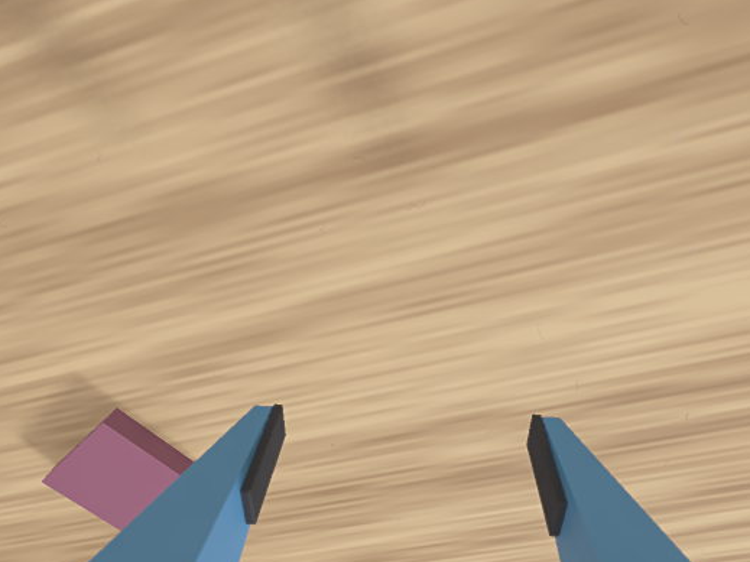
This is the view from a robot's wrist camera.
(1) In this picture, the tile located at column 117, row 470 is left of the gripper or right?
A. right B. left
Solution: B. left
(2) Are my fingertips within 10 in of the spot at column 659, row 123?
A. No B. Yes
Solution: B. Yes
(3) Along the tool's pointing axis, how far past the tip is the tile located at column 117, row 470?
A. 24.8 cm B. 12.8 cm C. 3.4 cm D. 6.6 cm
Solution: C. 3.4 cm
